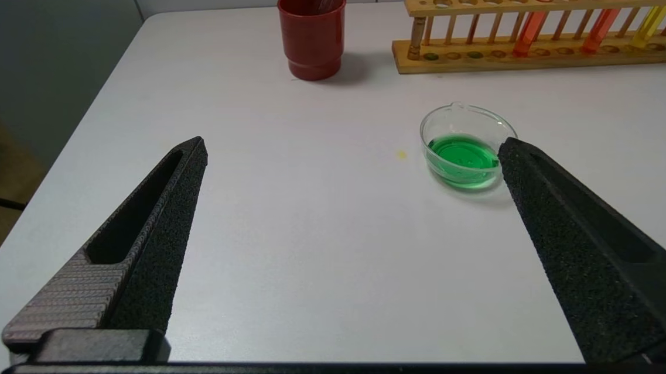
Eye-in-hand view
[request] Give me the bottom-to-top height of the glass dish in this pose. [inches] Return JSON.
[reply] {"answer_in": 1.5}
